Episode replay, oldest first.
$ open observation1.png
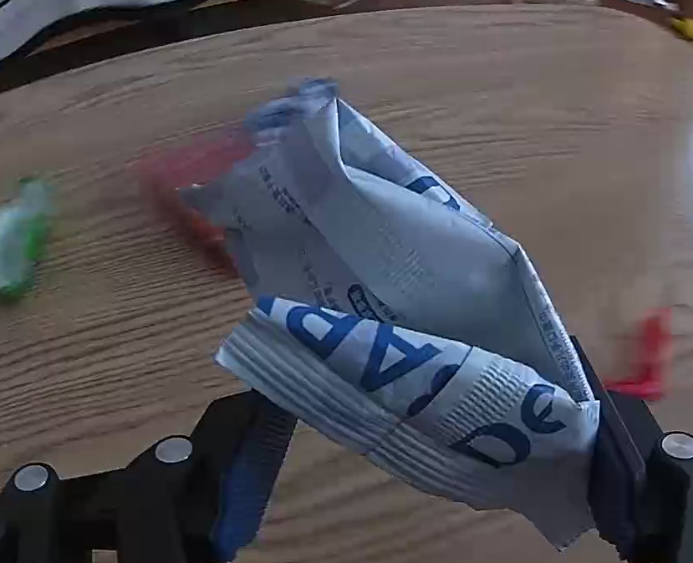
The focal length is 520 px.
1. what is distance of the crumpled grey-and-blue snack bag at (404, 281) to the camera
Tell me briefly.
About 0.091 m from the camera.
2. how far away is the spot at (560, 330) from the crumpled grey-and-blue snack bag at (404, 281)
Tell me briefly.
0.030 m or so.
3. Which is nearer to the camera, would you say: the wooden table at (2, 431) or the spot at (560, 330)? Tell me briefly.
The spot at (560, 330).
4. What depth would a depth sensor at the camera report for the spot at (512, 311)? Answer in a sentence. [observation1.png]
The depth is 0.088 m.
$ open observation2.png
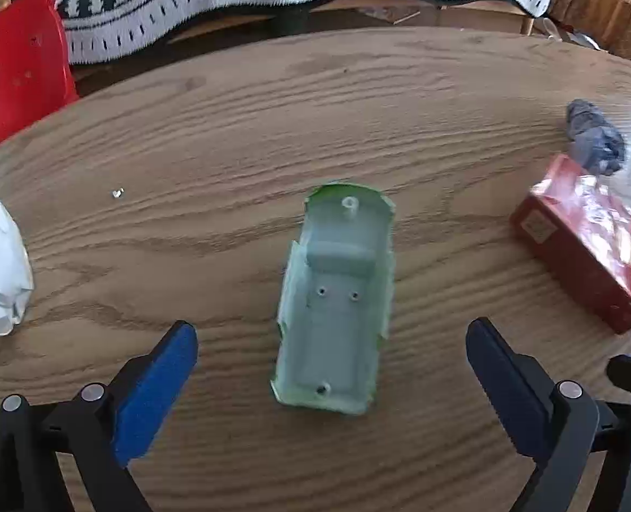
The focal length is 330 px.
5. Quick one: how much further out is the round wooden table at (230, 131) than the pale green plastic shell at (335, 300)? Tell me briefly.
By about 0.069 m.
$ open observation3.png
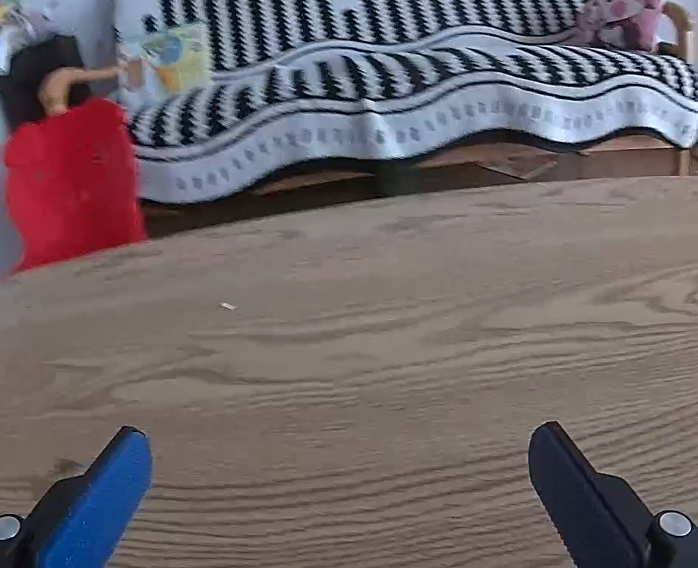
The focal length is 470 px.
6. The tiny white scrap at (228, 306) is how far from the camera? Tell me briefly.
Estimated at 0.336 m.
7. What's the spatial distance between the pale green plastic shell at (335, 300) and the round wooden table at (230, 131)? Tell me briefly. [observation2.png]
Straight line: 0.125 m.
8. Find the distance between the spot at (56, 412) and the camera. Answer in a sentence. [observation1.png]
The camera is 0.212 m from the spot at (56, 412).
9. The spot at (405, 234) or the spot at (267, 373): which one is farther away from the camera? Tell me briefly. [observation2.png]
the spot at (405, 234)
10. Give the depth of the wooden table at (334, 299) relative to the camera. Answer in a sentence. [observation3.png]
The depth is 0.327 m.
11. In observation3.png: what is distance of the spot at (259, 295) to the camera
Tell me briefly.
0.343 m.
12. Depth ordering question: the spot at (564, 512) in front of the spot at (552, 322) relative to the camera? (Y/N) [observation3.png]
Y
